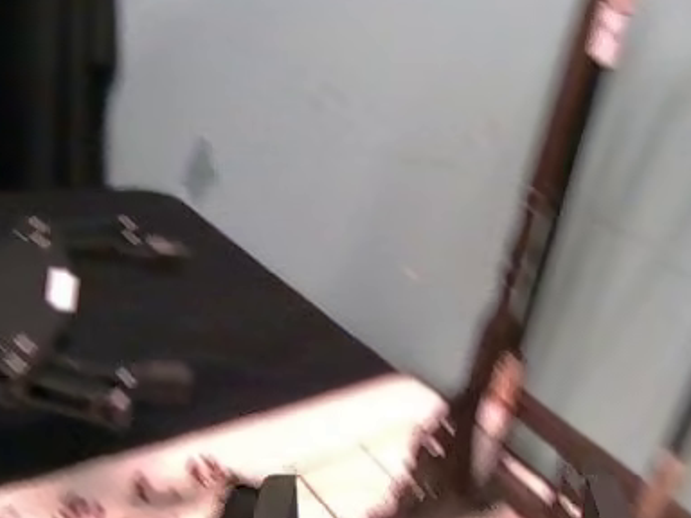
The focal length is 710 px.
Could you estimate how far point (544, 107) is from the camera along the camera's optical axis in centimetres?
42.9

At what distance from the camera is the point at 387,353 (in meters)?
0.55

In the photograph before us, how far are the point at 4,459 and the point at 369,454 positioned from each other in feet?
0.70

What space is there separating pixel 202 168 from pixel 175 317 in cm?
21.5

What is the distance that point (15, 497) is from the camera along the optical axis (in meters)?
0.39

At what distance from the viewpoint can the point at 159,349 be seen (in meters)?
0.54

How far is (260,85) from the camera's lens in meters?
0.66

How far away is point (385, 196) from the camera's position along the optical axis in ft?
1.78

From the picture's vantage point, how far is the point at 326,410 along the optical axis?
496 millimetres

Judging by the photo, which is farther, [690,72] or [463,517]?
[463,517]

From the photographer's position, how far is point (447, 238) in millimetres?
500

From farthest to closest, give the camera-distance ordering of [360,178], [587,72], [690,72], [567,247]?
1. [360,178]
2. [567,247]
3. [690,72]
4. [587,72]

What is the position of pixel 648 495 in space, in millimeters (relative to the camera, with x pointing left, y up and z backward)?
(-139, -109, -312)

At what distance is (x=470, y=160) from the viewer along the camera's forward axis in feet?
1.56

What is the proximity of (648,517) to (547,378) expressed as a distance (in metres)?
0.14

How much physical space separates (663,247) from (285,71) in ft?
1.21

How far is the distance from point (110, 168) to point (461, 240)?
22.75 inches

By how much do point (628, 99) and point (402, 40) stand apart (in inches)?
7.40

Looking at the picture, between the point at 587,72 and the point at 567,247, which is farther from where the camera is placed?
the point at 567,247

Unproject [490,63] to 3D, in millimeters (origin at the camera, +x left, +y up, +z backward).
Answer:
(-95, 127, -458)

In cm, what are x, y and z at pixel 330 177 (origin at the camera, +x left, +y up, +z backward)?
(1.2, 6.7, -59.3)

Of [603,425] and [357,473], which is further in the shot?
[357,473]

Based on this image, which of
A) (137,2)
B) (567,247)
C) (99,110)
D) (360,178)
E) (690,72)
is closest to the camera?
(690,72)
